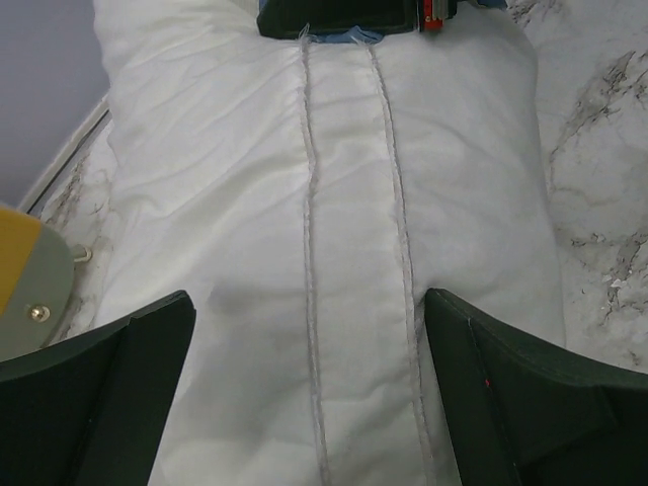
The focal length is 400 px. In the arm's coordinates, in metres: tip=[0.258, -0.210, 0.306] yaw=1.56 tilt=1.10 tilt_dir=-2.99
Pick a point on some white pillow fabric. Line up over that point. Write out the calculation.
White pillow fabric: at (302, 184)
Going straight down, the gripper lands at: (308, 297)
Offset right in the image ≈ -0.003 m
Offset up in the image ≈ 0.045 m
Image right, in the arm's axes = (cos(yaw), sin(yaw)) = (cos(1.56), sin(1.56)) = (0.011, 1.000)
Image up, in the arm's axes = (-sin(yaw), cos(yaw)) = (-1.000, 0.011)
Move = offset right · image right + offset up · image up = -0.003 · (0.011, 1.000) + 0.045 · (-1.000, 0.011) = (-0.045, -0.003) m
Target = tip + move = (0.258, -0.210) + (-0.045, -0.003) = (0.213, -0.213) m
Distance to move = √((-0.045)² + (-0.003)²) = 0.045 m
Lined up before moving (within 0.02 m)? 0.045 ≥ 0.02, so no
